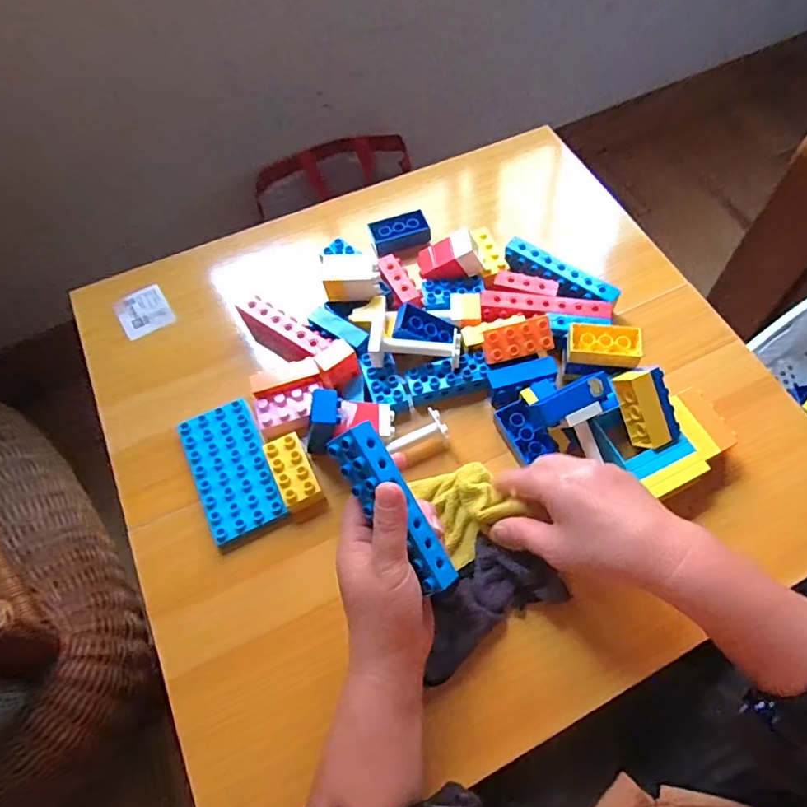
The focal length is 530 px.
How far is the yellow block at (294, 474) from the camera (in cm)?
46.5
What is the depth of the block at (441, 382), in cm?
50.5
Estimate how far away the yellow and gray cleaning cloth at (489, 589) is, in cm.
42.5
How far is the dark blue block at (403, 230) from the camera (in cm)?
59.1
